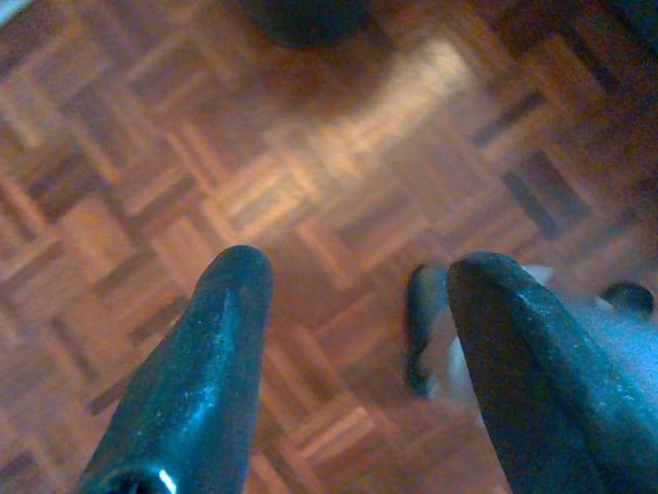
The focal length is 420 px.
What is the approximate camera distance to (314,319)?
0.67 metres

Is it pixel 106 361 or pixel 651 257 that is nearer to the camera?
pixel 651 257

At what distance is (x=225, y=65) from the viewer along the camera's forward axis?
0.69 meters

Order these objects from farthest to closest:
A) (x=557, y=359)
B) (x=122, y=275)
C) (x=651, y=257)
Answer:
(x=122, y=275) > (x=651, y=257) > (x=557, y=359)

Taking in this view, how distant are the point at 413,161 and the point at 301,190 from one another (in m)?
0.18

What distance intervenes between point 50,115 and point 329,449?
749 millimetres

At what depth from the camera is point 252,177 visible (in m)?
0.68

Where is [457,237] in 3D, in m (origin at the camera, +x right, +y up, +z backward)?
(0.195, 0.014, -0.637)

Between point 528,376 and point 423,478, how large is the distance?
67.0cm

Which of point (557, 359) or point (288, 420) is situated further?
point (288, 420)

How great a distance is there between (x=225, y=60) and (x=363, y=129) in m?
0.26

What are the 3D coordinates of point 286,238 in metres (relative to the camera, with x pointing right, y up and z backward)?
(-0.071, 0.013, -0.671)

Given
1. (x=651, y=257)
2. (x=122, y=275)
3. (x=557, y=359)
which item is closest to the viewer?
(x=557, y=359)

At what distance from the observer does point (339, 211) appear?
66.0 cm

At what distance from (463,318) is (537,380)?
34mm

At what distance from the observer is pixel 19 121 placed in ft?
2.43

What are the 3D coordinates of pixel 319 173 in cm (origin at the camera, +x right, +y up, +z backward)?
(-1.8, 11.7, -66.5)

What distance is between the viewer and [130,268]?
70.6cm

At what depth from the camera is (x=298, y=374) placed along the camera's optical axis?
0.67m

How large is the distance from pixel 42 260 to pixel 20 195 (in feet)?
0.42

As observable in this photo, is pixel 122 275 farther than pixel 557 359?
Yes

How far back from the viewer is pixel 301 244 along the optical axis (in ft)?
2.19

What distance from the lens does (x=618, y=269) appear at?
60.5cm
